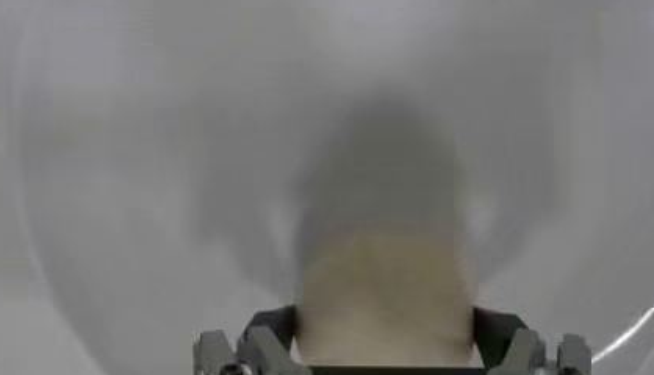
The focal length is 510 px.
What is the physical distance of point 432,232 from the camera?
0.808 feet

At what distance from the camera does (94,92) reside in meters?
0.23

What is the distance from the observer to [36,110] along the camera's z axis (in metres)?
0.23

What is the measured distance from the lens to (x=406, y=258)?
229 millimetres

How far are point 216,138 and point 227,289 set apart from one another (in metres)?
0.07

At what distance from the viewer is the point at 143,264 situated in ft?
0.79

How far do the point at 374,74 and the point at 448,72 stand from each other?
36 mm

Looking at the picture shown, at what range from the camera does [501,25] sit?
0.25 meters

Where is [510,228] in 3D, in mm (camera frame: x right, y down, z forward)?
(91, 21, 248)

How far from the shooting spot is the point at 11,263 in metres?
0.24

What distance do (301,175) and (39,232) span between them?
0.12 meters

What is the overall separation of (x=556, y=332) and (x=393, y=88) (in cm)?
14.5

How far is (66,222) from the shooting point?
23.1 cm

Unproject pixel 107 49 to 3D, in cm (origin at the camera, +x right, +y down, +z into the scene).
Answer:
(-9.6, -6.1, 23.1)

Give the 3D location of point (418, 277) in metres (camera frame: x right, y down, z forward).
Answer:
(0.041, 0.040, 0.225)

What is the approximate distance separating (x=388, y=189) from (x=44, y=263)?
0.514 ft

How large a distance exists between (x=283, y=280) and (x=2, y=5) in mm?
181

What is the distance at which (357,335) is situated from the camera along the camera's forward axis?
218 mm
